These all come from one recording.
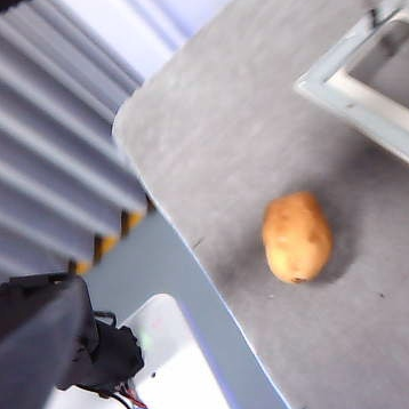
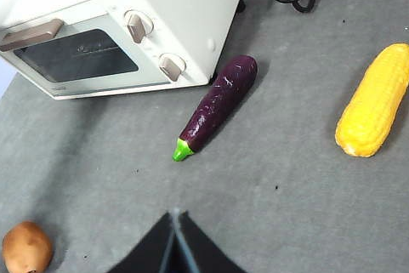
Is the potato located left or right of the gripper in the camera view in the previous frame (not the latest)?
Right
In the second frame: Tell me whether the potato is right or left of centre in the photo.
Left
